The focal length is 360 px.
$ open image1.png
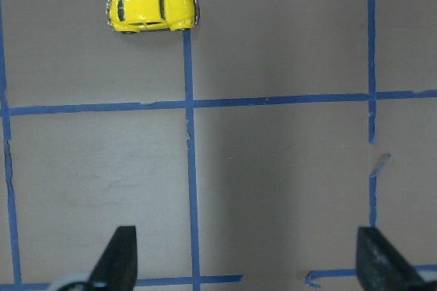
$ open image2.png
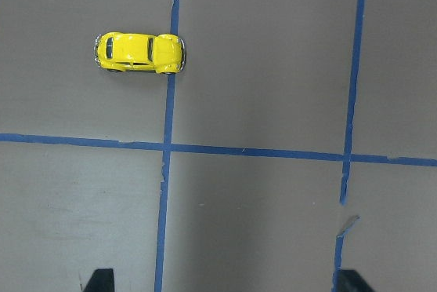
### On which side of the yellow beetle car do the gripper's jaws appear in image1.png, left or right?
Right.

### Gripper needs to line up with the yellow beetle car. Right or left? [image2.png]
Left.

